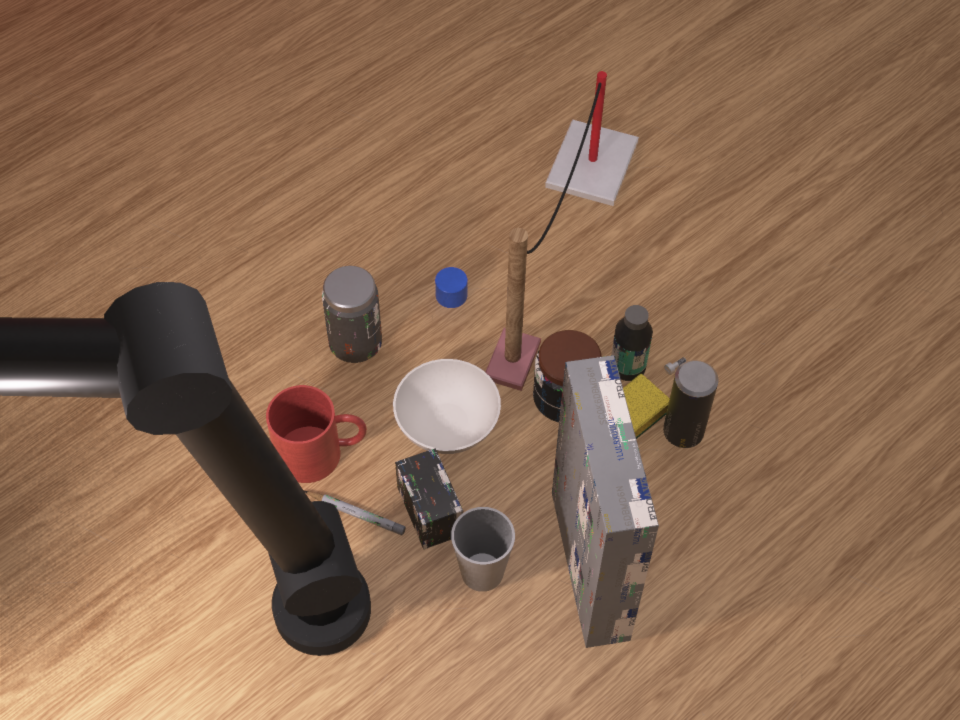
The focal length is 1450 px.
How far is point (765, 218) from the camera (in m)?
2.063
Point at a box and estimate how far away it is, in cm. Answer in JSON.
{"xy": [602, 501], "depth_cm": 147.2}
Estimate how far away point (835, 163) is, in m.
2.120
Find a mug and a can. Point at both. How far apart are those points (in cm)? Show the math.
Mug: at (304, 423), depth ~ 185.8 cm
Can: at (690, 403), depth ~ 176.1 cm
Difference in the image plane ~ 48.2 cm
Depth difference = 185.8 - 176.1 = 9.7 cm
Straight-line distance = sqrt(difference in the image plane**2 + depth difference**2) = sqrt(48.2**2 + 9.7**2) = 49.2 cm
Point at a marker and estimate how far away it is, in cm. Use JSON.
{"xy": [360, 513], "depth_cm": 178.9}
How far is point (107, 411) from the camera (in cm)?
188.0
